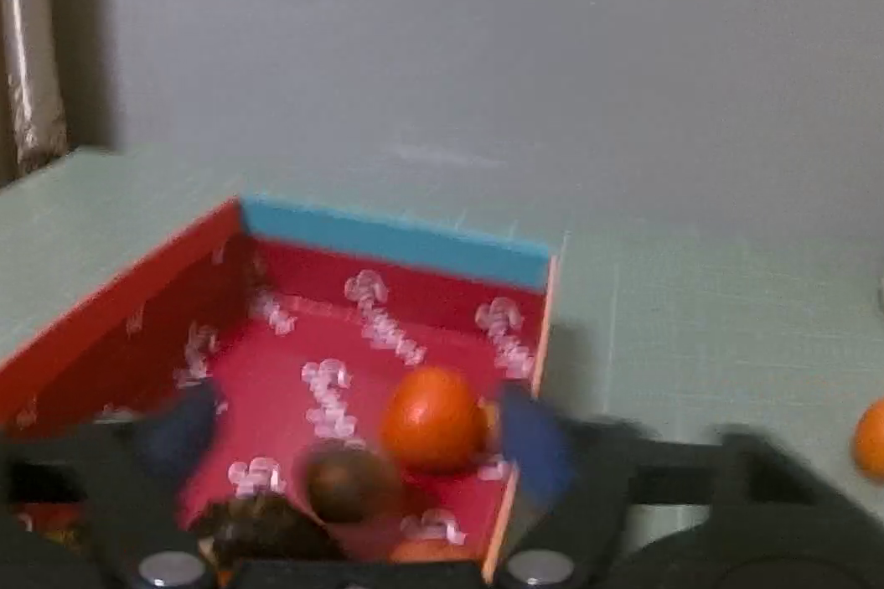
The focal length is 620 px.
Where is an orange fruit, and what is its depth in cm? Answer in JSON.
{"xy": [431, 424], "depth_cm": 21.1}
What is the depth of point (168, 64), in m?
0.562
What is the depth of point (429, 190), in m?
0.502
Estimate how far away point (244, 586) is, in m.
0.054
